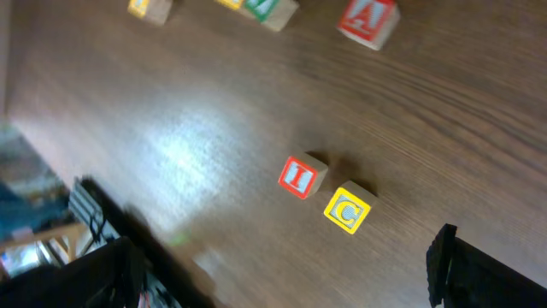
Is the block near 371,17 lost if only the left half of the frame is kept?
yes
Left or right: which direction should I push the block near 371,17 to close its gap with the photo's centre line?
left
